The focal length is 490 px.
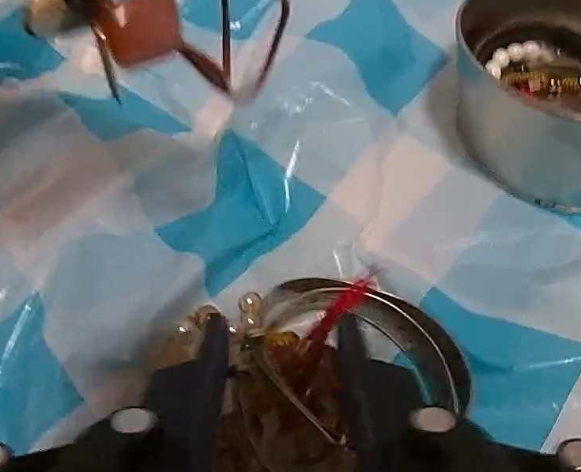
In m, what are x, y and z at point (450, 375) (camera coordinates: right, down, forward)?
(0.044, 0.038, 0.125)

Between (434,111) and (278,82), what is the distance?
68 millimetres

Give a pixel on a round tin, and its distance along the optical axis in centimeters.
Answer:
[557,162], 14.6 centimeters

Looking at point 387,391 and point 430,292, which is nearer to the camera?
point 387,391

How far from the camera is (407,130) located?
7.69 inches

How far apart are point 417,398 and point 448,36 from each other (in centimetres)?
19.0

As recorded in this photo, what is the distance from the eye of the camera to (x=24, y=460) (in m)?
0.066

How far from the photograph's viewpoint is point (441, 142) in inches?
7.47

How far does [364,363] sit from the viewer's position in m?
0.098

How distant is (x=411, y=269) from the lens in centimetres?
15.7

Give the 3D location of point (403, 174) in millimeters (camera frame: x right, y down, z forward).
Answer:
(43, -23, 183)

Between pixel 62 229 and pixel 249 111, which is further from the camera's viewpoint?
pixel 249 111

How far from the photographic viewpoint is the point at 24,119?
0.203 m

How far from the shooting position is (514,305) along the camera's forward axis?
139mm

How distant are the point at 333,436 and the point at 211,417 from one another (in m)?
0.044

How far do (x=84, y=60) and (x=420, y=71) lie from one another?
193 millimetres

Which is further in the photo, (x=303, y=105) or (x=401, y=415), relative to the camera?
(x=303, y=105)

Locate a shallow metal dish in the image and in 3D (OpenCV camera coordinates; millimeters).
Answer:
[427, 337], at (39, 29, 133)

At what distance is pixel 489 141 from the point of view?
166mm

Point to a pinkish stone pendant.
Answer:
(142, 37)
